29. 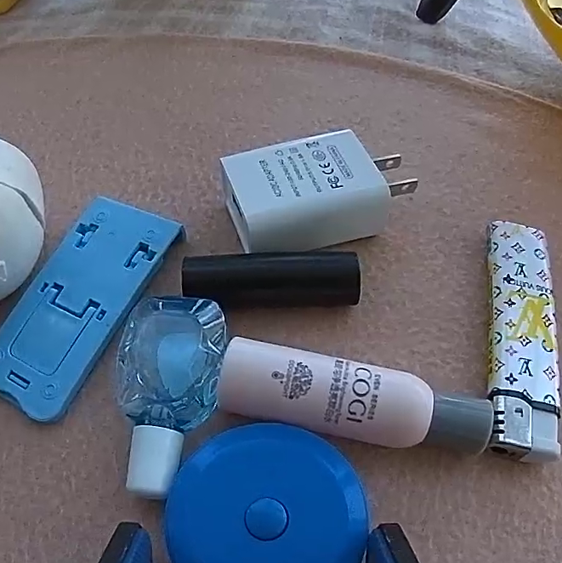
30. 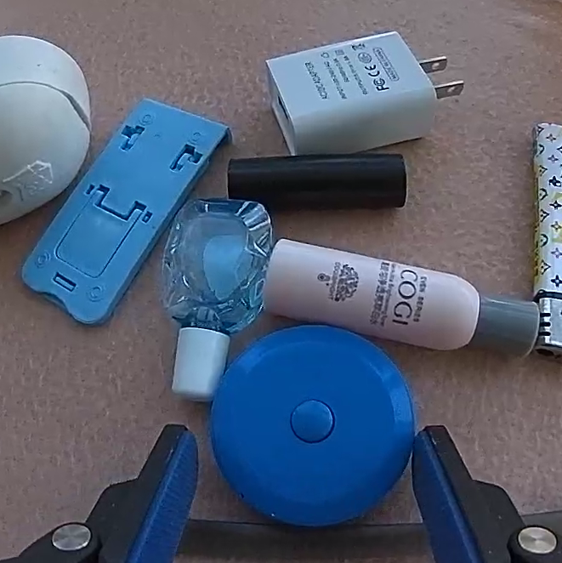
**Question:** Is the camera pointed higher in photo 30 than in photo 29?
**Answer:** no

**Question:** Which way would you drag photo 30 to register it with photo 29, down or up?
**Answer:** down

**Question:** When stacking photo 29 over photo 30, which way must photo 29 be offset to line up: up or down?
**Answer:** up

